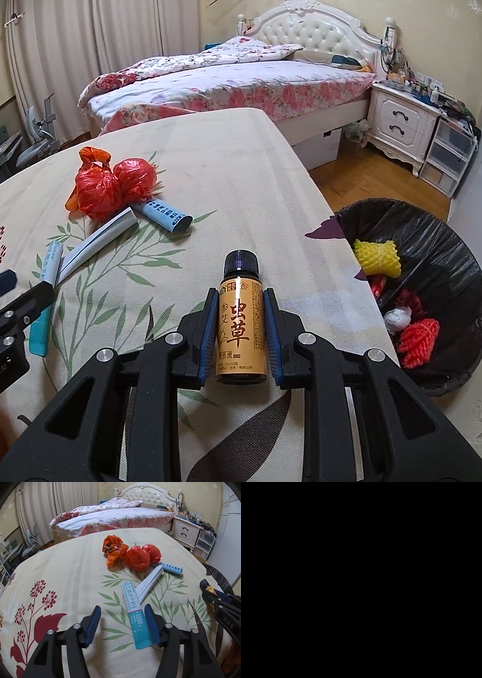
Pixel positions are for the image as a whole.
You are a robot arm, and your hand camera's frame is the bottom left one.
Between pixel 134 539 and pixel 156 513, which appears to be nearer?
pixel 134 539

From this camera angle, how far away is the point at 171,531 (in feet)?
4.76

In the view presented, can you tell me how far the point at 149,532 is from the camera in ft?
1.07

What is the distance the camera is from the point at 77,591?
0.519ft

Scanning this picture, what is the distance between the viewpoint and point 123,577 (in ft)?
0.58

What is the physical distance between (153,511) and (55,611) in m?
1.58

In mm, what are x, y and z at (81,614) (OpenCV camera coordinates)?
(-58, 51, 128)

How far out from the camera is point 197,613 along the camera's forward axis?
11.4cm

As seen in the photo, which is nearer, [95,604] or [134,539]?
[95,604]

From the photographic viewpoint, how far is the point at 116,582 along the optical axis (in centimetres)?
16.7

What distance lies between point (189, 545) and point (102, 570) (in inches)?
74.49

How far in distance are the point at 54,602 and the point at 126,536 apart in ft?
0.93

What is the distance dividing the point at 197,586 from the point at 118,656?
0.619 ft

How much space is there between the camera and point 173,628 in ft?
0.22

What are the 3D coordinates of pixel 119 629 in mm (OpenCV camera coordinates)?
(-1, 65, 113)

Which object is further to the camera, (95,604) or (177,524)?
(177,524)

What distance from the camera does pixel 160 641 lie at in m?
0.06
